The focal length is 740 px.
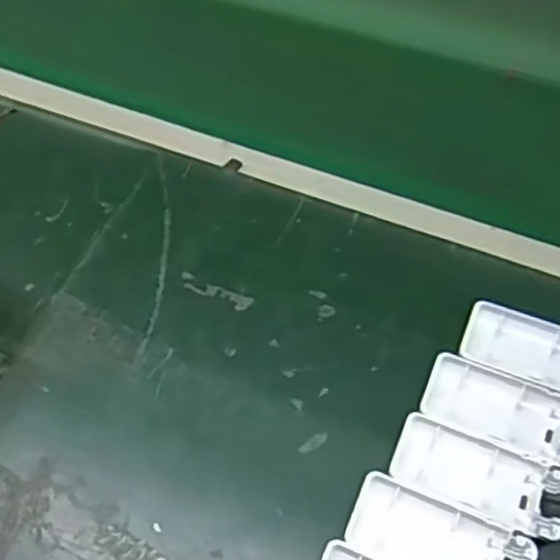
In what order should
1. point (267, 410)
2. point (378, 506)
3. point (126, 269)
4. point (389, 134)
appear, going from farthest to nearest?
point (389, 134)
point (126, 269)
point (267, 410)
point (378, 506)

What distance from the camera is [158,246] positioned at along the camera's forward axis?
52.4 centimetres

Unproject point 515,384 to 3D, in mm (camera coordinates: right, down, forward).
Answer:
(139, 63, 458)

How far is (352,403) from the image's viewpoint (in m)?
0.46

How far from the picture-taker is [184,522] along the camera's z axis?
16.26 inches

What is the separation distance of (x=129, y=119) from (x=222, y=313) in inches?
7.52

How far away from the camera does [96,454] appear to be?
1.425ft

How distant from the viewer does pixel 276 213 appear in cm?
54.1

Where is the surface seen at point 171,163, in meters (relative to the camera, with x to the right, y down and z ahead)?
(-0.084, -0.089, 0.566)

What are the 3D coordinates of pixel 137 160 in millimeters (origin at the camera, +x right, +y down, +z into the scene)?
(-110, -92, 568)

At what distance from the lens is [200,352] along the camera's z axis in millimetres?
475

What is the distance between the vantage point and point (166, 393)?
0.46m

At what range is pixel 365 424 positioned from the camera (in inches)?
17.58

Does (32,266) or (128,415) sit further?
(32,266)

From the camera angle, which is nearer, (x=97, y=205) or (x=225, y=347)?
(x=225, y=347)

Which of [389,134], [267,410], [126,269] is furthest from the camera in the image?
[389,134]

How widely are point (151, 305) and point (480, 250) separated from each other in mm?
225

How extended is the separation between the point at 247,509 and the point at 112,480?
3.19 inches

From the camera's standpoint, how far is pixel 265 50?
64.6cm

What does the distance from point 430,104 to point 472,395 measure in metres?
0.26

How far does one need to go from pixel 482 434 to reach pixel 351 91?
311 millimetres

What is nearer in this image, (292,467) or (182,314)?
(292,467)

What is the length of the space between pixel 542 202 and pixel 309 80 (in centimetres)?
20.9
